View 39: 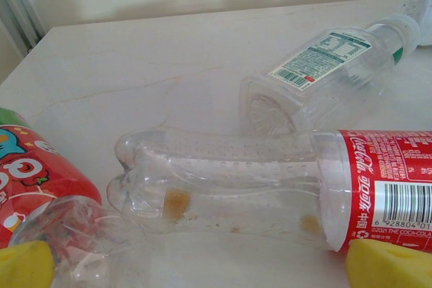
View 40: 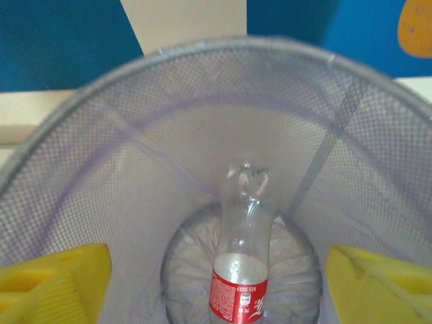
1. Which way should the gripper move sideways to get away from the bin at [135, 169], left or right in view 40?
Right.
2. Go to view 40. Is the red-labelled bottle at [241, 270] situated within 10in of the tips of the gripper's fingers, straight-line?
Yep.
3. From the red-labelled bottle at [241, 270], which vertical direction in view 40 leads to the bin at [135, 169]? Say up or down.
Up.
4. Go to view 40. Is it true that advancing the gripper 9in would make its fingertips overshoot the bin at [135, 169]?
Yep.
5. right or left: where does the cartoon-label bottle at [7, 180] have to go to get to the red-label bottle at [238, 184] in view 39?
Right.
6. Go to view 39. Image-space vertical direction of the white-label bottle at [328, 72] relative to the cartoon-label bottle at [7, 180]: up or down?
Up.
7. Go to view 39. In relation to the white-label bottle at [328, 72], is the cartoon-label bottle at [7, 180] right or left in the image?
Left.
